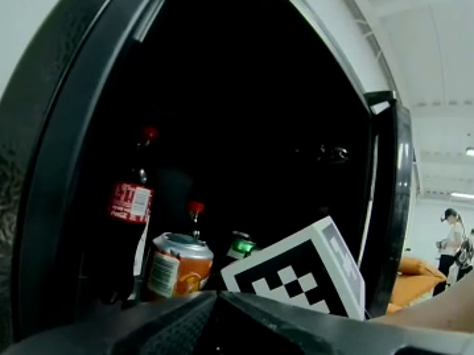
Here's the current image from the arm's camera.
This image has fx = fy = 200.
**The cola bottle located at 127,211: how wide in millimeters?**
About 50 mm.

